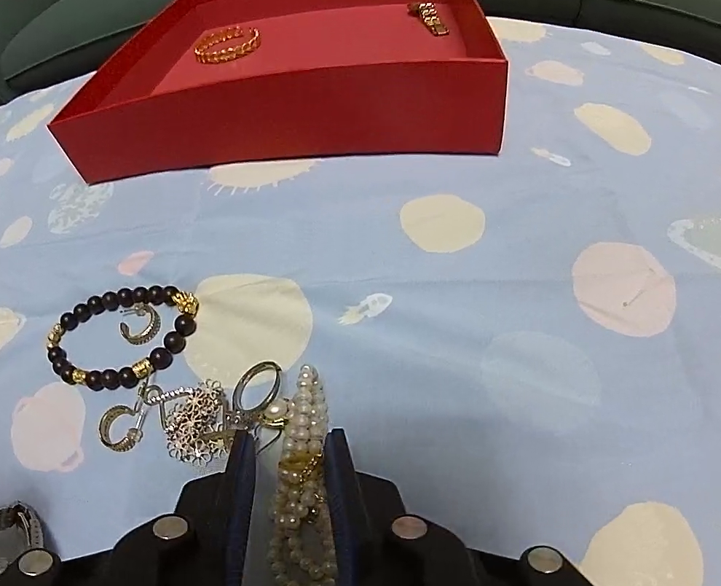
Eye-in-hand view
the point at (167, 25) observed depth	305 mm
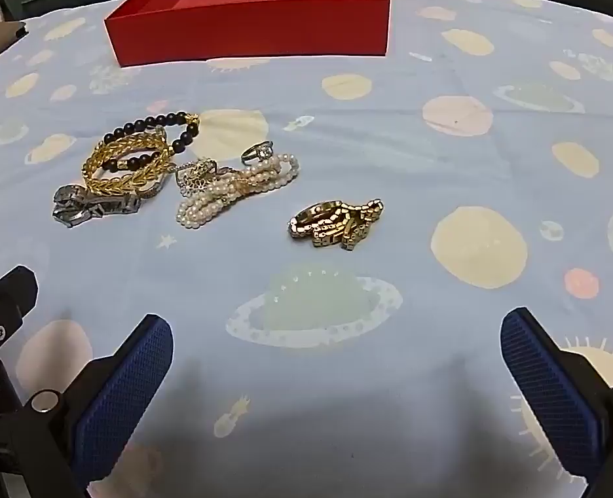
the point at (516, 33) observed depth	305 mm
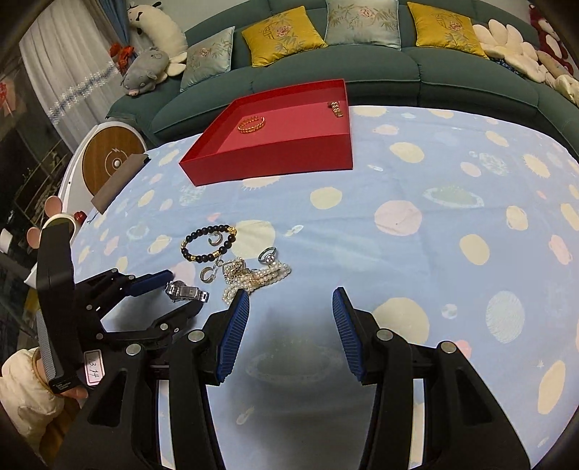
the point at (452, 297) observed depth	138 mm
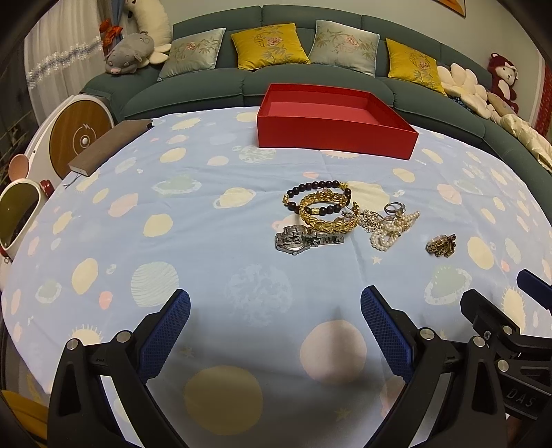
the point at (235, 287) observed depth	158 mm
